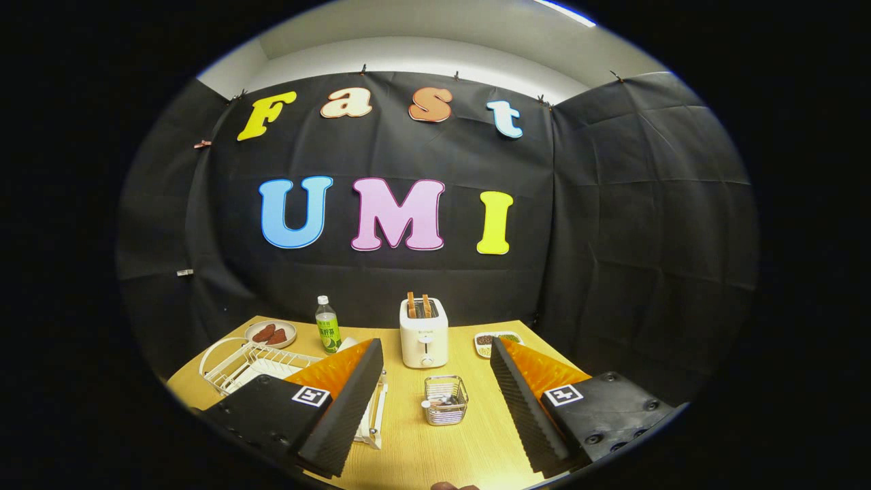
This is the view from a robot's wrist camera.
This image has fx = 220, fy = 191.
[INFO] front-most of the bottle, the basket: The basket
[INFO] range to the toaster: 49.2 cm
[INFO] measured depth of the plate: 49.7 cm
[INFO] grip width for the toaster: 11.5 cm
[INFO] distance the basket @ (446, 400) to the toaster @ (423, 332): 19.3 cm
